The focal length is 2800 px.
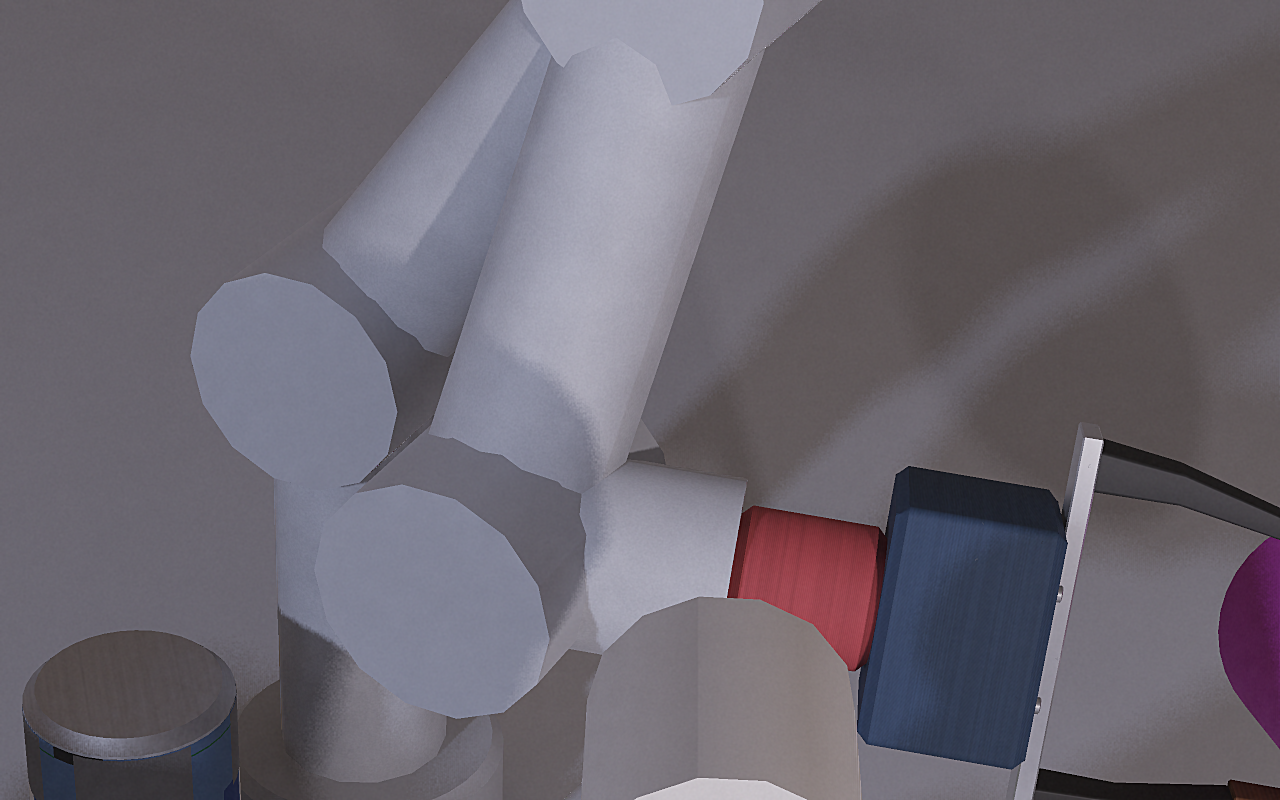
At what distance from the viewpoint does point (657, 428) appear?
1.266m

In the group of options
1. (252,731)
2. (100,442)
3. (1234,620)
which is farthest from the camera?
(100,442)

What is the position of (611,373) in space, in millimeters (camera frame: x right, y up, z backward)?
(-8, 8, -796)

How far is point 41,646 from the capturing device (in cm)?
110.0

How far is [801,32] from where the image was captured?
1683 millimetres

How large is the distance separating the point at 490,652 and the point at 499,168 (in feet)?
0.477

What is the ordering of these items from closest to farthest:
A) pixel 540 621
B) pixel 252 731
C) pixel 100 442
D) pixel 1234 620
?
1. pixel 540 621
2. pixel 1234 620
3. pixel 252 731
4. pixel 100 442

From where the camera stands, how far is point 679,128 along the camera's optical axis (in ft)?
2.568

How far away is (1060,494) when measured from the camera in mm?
1229

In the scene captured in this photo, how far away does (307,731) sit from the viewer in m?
0.971

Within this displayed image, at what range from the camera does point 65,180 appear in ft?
4.812

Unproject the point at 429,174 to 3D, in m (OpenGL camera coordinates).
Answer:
(-0.064, 0.068, -0.846)

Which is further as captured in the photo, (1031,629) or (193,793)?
(193,793)

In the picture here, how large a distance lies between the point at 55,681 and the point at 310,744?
0.411ft

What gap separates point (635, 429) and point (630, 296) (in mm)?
45

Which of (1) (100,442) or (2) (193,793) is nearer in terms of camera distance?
(2) (193,793)

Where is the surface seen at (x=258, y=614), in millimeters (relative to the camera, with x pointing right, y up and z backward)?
(-153, -86, -1125)

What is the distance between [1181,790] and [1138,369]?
52.4 cm

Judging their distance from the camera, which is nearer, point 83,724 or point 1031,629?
point 1031,629

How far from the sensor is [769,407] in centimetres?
128.6

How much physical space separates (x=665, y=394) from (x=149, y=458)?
23.8 centimetres

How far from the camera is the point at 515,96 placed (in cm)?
81.8

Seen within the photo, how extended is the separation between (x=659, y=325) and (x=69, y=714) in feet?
0.729
